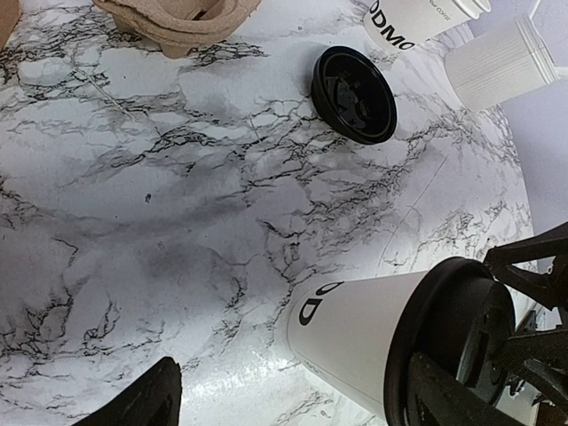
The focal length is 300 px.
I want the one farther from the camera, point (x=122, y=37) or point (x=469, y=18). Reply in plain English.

Point (x=469, y=18), I'd say.

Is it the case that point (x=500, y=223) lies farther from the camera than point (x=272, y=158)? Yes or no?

Yes

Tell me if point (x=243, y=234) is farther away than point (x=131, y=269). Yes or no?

Yes

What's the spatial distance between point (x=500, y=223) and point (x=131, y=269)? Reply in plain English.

Around 47 cm, point to point.

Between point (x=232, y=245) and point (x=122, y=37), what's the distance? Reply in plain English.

Around 16 cm.

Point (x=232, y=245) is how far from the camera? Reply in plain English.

18 cm, roughly.

